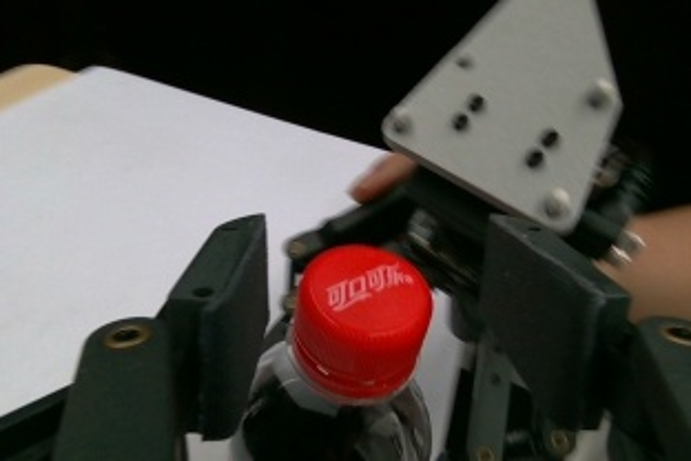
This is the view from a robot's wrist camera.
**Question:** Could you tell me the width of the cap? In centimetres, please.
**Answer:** Measured across, the cap comes to 3 cm.

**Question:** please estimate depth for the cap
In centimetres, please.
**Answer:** The cap has a depth from the camera of 10 cm.

